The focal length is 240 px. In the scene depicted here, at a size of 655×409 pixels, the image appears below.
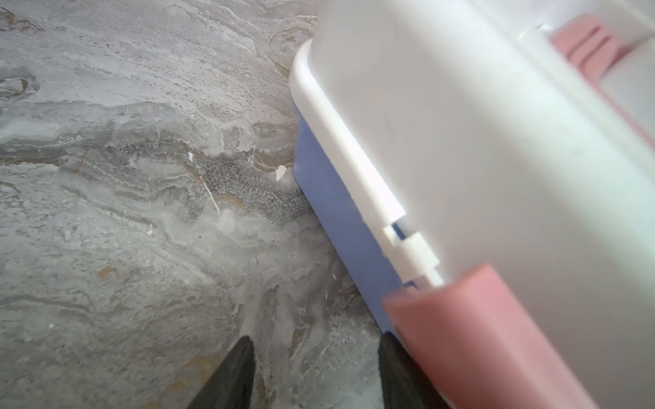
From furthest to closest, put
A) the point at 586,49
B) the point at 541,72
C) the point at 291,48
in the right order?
the point at 291,48 > the point at 586,49 > the point at 541,72

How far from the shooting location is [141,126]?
0.166m

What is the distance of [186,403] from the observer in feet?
0.371

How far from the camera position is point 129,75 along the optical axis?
0.594 ft

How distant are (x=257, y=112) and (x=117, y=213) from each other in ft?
0.380

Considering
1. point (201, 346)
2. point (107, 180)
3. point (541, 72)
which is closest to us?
point (541, 72)

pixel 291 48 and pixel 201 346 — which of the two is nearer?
pixel 201 346

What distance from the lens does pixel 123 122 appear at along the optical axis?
16.4 centimetres

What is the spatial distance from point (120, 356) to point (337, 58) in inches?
6.33

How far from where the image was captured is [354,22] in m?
0.079

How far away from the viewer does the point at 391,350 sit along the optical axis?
0.082 metres

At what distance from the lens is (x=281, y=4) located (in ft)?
0.865

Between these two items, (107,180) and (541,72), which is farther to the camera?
(107,180)

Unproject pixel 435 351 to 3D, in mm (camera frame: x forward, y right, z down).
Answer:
(63, 27, 35)

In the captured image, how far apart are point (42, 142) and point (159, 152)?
0.067m

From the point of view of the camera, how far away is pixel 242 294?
0.455 ft

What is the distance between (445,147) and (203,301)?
0.137m

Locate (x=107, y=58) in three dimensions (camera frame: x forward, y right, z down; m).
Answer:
(0.183, -0.171, -0.106)

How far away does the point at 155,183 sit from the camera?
152 millimetres

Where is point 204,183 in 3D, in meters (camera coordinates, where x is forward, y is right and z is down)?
(0.160, -0.083, -0.013)

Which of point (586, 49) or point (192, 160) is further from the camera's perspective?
point (192, 160)

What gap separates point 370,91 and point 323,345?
12.5 centimetres

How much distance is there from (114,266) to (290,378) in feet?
0.368
